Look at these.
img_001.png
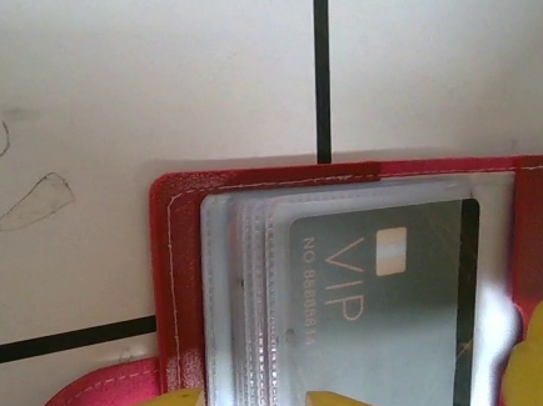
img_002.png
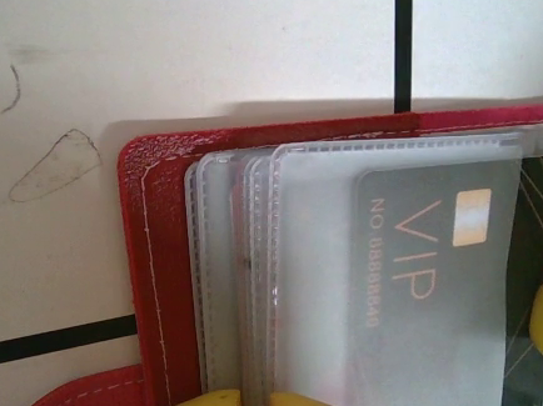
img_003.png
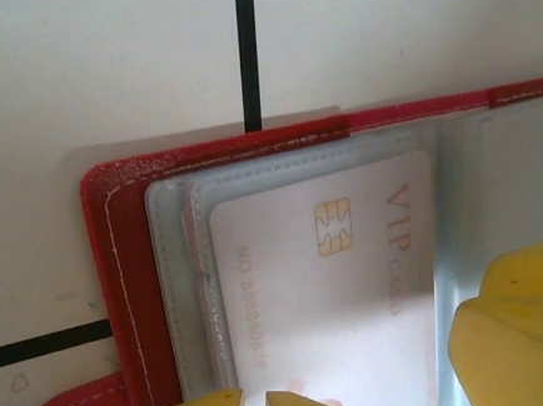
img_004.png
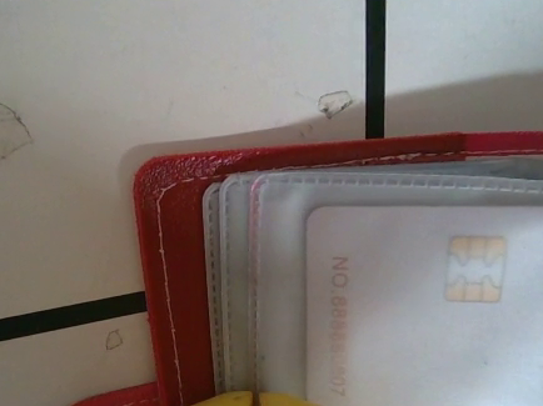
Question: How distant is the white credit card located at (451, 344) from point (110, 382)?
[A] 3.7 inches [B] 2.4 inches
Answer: B

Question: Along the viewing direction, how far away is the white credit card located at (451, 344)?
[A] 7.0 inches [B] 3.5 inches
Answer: B

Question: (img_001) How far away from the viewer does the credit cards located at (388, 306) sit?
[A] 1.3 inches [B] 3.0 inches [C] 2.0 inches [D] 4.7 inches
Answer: D

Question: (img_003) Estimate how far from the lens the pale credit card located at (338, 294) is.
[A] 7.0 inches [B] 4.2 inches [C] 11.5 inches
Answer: B

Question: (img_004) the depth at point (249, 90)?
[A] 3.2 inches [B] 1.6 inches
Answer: A

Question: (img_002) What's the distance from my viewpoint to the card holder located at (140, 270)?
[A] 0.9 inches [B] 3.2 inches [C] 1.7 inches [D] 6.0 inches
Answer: B

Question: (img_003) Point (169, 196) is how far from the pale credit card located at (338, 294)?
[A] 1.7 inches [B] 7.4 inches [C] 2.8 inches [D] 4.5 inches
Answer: A

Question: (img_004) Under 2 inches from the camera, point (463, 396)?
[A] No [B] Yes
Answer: A

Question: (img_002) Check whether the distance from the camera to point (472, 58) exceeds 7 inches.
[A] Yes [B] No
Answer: B

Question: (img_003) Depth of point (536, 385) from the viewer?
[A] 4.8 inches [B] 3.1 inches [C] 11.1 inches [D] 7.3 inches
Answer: B

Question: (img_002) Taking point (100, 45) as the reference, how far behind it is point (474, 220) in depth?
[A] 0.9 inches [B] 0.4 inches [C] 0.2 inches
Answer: A

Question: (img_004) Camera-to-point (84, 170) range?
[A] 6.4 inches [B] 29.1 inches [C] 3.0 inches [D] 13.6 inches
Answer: C

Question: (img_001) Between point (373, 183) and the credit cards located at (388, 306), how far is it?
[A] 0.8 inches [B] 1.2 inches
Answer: B

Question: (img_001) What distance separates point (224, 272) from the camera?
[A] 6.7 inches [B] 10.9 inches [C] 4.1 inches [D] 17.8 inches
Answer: C

